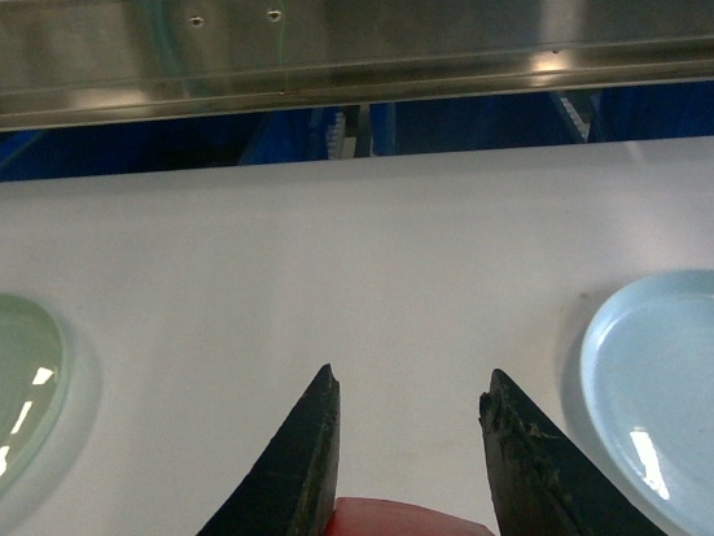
<question>depth check: pixel column 29, row 450 vs pixel column 487, row 239, which is farther</question>
<answer>Pixel column 487, row 239</answer>
<question>what depth is the pale blue plate at column 686, row 400 at</question>
<answer>Approx. 30.6 cm</answer>
<question>Is pixel column 220, row 439 at less than 20 cm from the camera?</question>
<answer>No</answer>
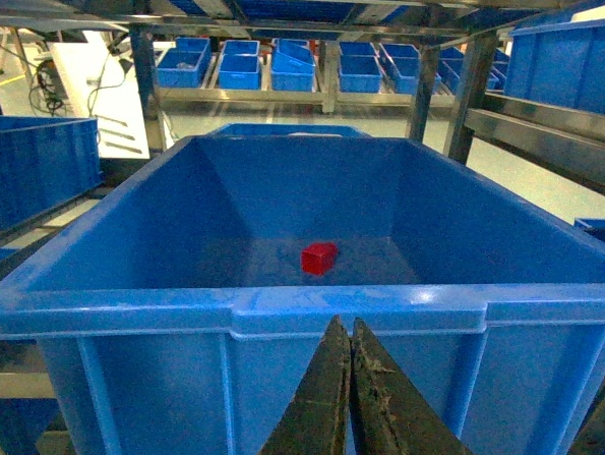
<question>depth check: the red block at column 318, row 257 vs pixel column 16, row 313, which is farther</question>
<answer>The red block at column 318, row 257</answer>
<question>what depth is pixel column 316, row 430 at</question>
<answer>Approx. 6.4 cm</answer>
<question>Is pixel column 584, row 368 at less than 30 cm from the camera?</question>
<answer>Yes</answer>
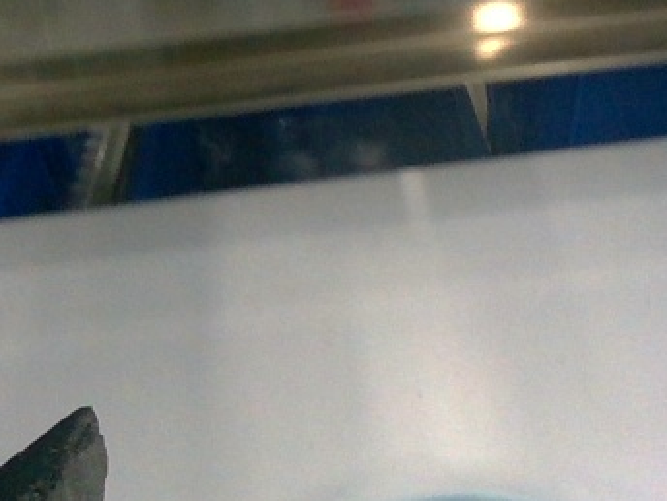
<question>depth check: pixel column 394, row 78 vs pixel column 196, row 259, which is farther</question>
<answer>Pixel column 196, row 259</answer>
<question>what depth is pixel column 243, row 66 at</question>
<answer>Approx. 28.9 cm</answer>
<question>Is pixel column 468, row 307 at less than 54 cm from the camera?</question>
<answer>Yes</answer>
